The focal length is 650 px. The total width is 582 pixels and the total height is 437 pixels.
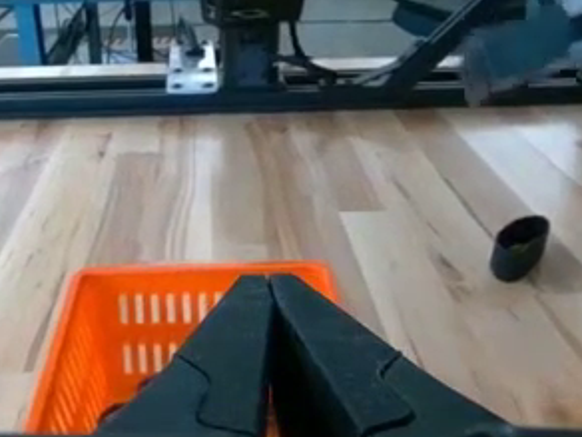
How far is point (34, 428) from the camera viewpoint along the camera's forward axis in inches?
7.85

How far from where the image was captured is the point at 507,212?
1.512ft

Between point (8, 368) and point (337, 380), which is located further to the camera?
point (8, 368)

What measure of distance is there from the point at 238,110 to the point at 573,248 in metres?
0.324

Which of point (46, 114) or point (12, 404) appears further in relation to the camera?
point (46, 114)

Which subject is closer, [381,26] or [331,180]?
[331,180]

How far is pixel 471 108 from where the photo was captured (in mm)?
643

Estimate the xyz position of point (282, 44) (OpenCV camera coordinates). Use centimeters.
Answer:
(-1.1, -17.5, 64.9)

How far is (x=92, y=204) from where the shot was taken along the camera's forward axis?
0.453m

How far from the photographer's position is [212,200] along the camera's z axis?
1.517 feet

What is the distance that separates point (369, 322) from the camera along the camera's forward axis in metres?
0.349

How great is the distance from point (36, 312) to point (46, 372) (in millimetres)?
132

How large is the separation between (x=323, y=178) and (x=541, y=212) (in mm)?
152

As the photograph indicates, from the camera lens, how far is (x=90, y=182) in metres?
0.482

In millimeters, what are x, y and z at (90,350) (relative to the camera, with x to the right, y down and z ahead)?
(-86, 56, 270)

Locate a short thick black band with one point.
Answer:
[519, 246]

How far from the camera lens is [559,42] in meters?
0.234
